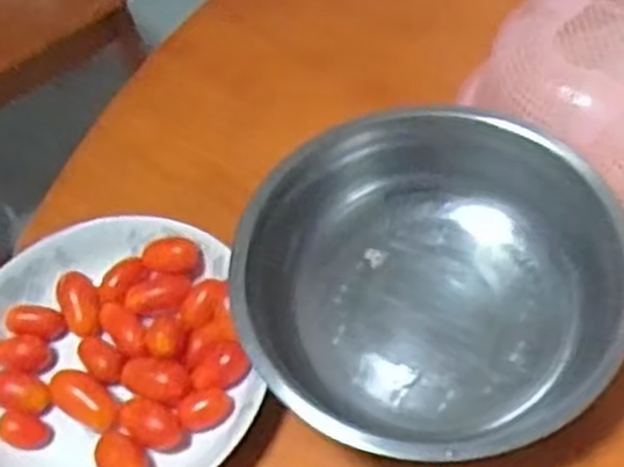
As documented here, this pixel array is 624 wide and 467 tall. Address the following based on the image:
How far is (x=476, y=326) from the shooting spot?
545mm

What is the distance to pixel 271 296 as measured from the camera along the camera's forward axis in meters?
0.524

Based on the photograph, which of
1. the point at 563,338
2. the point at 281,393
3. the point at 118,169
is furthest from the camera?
the point at 118,169

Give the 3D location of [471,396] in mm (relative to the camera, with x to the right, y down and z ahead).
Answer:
(93, 96, 522)

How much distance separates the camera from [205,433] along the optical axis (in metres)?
0.514

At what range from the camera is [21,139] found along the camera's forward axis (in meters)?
1.272

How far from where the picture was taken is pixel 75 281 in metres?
0.558

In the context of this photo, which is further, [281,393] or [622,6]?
[622,6]

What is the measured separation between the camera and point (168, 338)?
1.716 ft

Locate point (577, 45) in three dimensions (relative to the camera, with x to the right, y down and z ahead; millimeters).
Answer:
(162, -115, 543)

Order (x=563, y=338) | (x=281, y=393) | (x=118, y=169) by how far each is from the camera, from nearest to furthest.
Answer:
(x=281, y=393)
(x=563, y=338)
(x=118, y=169)

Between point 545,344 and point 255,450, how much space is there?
0.590 ft

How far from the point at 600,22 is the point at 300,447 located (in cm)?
31.4

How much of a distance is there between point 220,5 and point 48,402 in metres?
0.332

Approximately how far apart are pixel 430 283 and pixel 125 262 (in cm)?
19.1

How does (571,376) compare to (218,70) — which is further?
(218,70)

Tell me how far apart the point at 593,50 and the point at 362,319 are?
216 mm

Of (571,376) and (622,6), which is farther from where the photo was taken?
(622,6)

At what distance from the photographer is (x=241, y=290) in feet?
1.654

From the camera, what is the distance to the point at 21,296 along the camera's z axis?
0.560 metres

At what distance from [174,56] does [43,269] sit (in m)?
0.190

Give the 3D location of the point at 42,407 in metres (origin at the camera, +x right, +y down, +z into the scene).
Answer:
(-0.155, 0.100, 0.525)

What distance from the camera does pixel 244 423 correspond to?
0.497m
